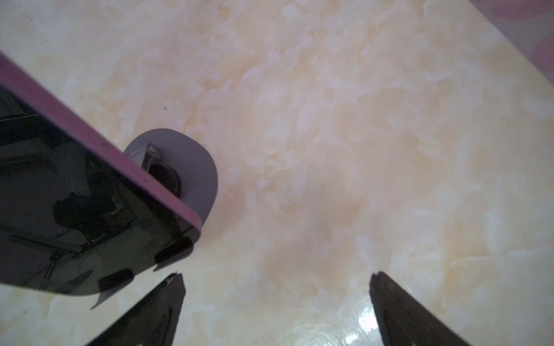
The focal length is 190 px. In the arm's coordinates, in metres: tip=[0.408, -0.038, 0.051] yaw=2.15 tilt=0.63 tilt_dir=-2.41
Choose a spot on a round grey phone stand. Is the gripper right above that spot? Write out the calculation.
Round grey phone stand: pixel (195, 167)
Where the gripper would land: (279, 260)
Offset right in the picture ≈ -0.062 m
Offset up in the picture ≈ 0.062 m
Picture right, in the arm's axes = (cos(yaw), sin(yaw)) = (cos(2.15), sin(2.15)) = (-0.547, 0.837)
Picture up, in the arm's axes = (-sin(yaw), cos(yaw)) = (-0.837, -0.547)
Move = offset right × picture right + offset up × picture up = -0.062 × (-0.547, 0.837) + 0.062 × (-0.837, -0.547) = (-0.018, -0.086) m
New position = tip + move = (0.408, -0.038) + (-0.018, -0.086) = (0.390, -0.124) m
Length of the move = √((-0.018)² + (-0.086)²) = 0.088 m
Lined up (within 0.02 m)? 0.088 ≥ 0.02, so no
